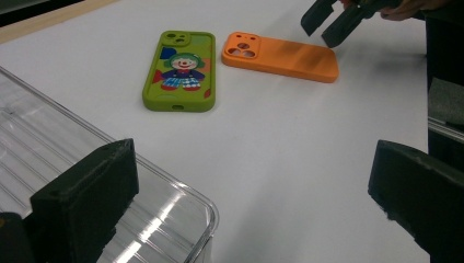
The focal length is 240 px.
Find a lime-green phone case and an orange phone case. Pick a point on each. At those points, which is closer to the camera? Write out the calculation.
Lime-green phone case: pixel (180, 89), depth ~ 25.3 cm
Orange phone case: pixel (302, 60), depth ~ 31.4 cm
Comparison: 25.3 < 31.4
Answer: lime-green phone case
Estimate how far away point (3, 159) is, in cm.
19.3
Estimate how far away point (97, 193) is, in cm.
6.3
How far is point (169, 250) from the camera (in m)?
0.16
